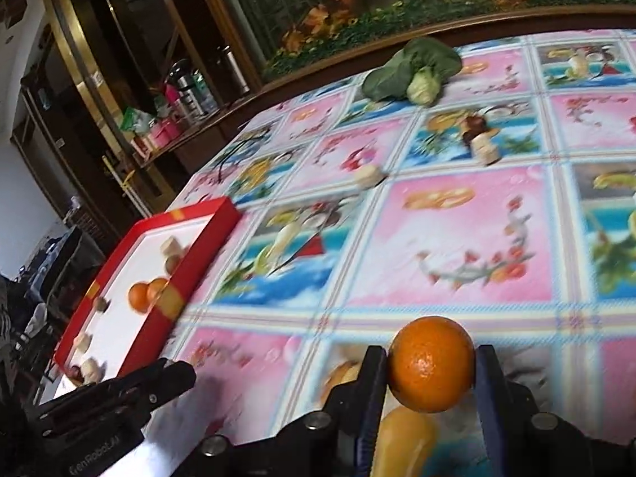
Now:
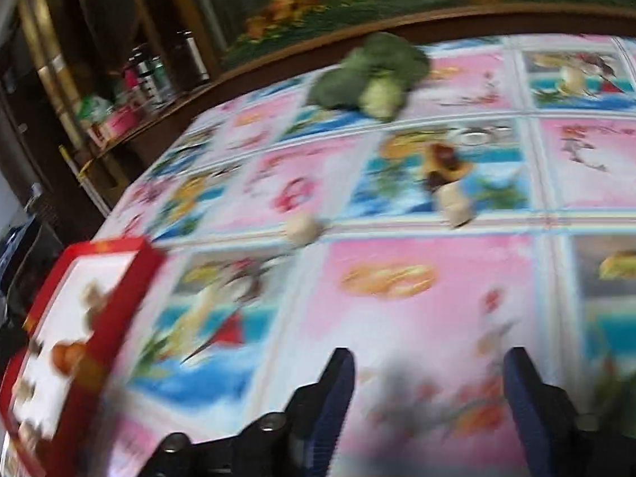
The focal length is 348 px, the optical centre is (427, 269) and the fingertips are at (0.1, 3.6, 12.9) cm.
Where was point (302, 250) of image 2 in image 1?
[370, 190]
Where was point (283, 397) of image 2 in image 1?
[358, 279]
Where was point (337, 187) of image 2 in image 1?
[393, 151]
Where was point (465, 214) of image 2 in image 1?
[493, 155]
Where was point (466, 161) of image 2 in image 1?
[492, 127]
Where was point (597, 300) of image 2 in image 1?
[592, 200]
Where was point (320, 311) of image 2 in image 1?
[388, 223]
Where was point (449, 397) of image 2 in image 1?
[486, 261]
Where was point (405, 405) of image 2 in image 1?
[454, 268]
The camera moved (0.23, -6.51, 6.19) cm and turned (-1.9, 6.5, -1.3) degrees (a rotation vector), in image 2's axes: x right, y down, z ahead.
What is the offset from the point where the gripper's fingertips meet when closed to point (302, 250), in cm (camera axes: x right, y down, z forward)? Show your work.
Same point in image 1: (370, 190)
Lens distortion: small
Without the rotation = (370, 190) rotated by (1.9, -6.5, 1.3) degrees = (330, 174)
Shift in y = 174 − 250 = -76 px
Pixels from centre = 174 − 269 = -95 px
Depth = (focal length × move down − pixels from centre × move ahead) / shift = (348 × (-6.51) − (-95) × 6.19) / (-76) = (-2265.48 − (-588.05)) / (-76) = -1677.43 / (-76) = 22.1 cm
Right of the camera ≈ -8.3 cm
Down from the camera ≈ -1.3 cm
Offset = (right, down, depth) − fingertips = (-8.3, -1.3, 22.1) − (0.1, 3.6, 12.9) = (-8.4, -4.9, 9.2) cm
Would closing now pinch that exact spot? no
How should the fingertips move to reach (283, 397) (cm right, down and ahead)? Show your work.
Same point in image 1: (358, 279)
Lens distortion: too large to triangulate
Estimated depth ≈ 15.1 cm
Right of the camera ≈ -7.0 cm
Down from the camera ≈ 6.2 cm
Offset = (right, down, depth) − fingertips = (-7.0, 6.2, 15.1) − (0.1, 3.6, 12.9) = (-7.1, 2.6, 2.2) cm
Would closing now pinch that exact spot? no
